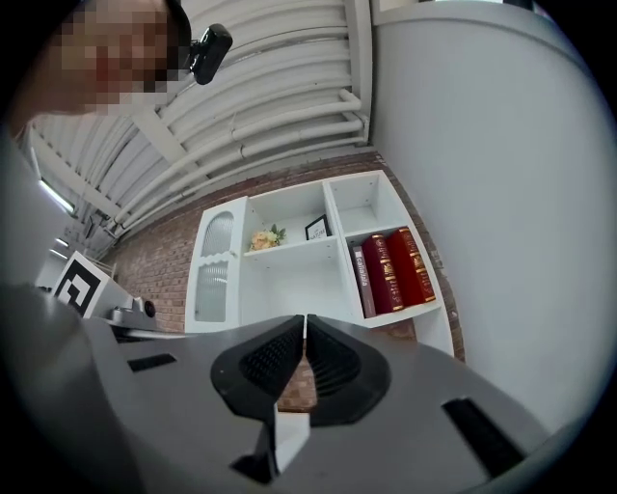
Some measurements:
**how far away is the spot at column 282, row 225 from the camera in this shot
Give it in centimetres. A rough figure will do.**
Approx. 90 cm.

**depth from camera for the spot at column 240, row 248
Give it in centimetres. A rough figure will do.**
Approx. 57 cm.

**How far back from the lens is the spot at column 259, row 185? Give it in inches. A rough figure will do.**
Approx. 49 in.

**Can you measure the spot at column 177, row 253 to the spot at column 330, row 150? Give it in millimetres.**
Approx. 1757 mm.

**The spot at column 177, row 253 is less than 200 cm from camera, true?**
Yes.

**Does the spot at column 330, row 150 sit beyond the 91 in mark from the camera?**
No.

